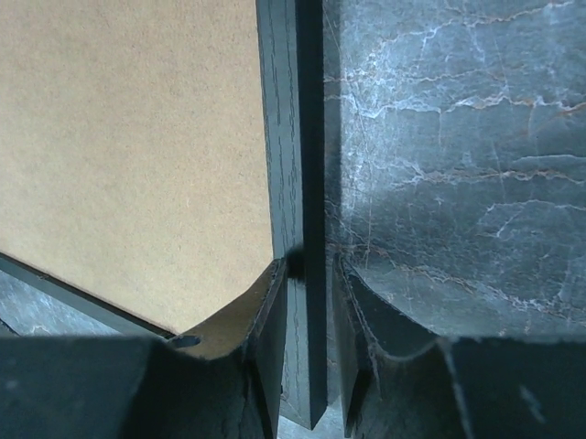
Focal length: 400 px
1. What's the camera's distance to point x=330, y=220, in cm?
15.1
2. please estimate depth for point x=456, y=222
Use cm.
12.5
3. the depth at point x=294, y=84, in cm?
12.6
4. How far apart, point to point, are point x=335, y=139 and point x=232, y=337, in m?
0.084
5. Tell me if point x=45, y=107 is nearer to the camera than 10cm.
No.
